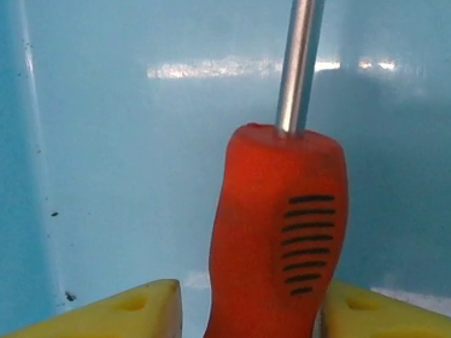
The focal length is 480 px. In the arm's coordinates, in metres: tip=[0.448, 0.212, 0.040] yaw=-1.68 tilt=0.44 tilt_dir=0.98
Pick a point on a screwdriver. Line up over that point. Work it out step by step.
Screwdriver: pixel (273, 240)
Where the gripper would land: (245, 302)
Error right in the picture ≈ 0.011 m
Error up in the picture ≈ 0.024 m
Picture right, in the arm's axes = (cos(yaw), sin(yaw)) = (cos(-1.68), sin(-1.68)) = (-0.109, -0.994)
Picture up, in the arm's axes = (-sin(yaw), cos(yaw)) = (0.994, -0.109)
Move = error right × picture right + error up × picture up = 0.011 × (-0.109, -0.994) + 0.024 × (0.994, -0.109) = (0.023, -0.014) m
New position = tip + move = (0.448, 0.212) + (0.023, -0.014) = (0.471, 0.198) m
Distance to move = √(0.023² + (-0.014)²) = 0.027 m
Already lined up (within 0.02 m)? 0.027 ≥ 0.02, so no
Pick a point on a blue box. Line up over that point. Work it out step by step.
Blue box: pixel (99, 11)
Where the gripper would land: (245, 302)
Error right in the picture ≈ -0.046 m
Error up in the picture ≈ 0.055 m
Picture right, in the arm's axes = (cos(yaw), sin(yaw)) = (cos(-1.68), sin(-1.68)) = (-0.109, -0.994)
Picture up, in the arm's axes = (-sin(yaw), cos(yaw)) = (0.994, -0.109)
Move = error right × picture right + error up × picture up = -0.046 × (-0.109, -0.994) + 0.055 × (0.994, -0.109) = (0.060, 0.040) m
New position = tip + move = (0.448, 0.212) + (0.060, 0.040) = (0.508, 0.252) m
Distance to move = √(0.060² + 0.040²) = 0.072 m
Already lined up (within 0.02 m)? 0.072 ≥ 0.02, so no
